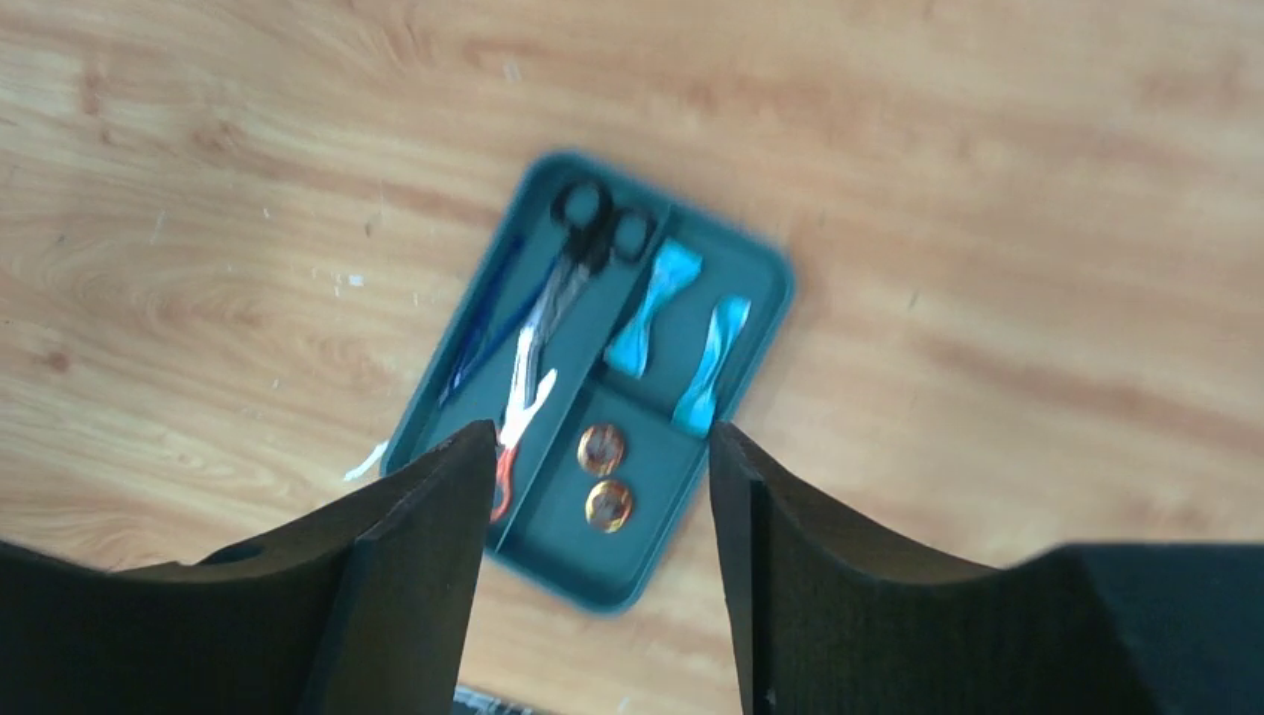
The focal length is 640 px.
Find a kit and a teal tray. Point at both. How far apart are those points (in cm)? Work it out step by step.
Kit: pixel (616, 321), depth: about 35.9 cm
Teal tray: pixel (593, 566), depth: about 36.0 cm
Gap in the image plane: about 13.9 cm
Depth gap = 36.0 - 35.9 = 0.1 cm
Straight-line distance = sqrt(gap in the image plane^2 + depth gap^2) = sqrt(13.9^2 + 0.1^2) = 13.9 cm
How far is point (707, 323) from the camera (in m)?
0.357
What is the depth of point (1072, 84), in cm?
34.6
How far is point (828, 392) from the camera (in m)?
0.354
